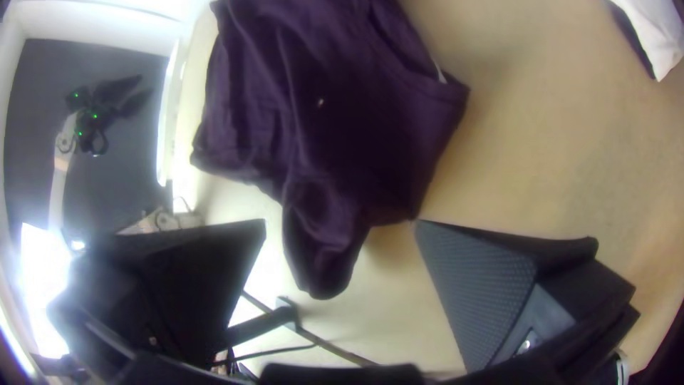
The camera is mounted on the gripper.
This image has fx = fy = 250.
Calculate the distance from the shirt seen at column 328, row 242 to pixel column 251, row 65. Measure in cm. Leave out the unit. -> 31.5
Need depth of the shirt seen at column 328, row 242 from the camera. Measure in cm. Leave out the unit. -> 20.5
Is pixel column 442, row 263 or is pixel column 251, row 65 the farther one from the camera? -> pixel column 251, row 65
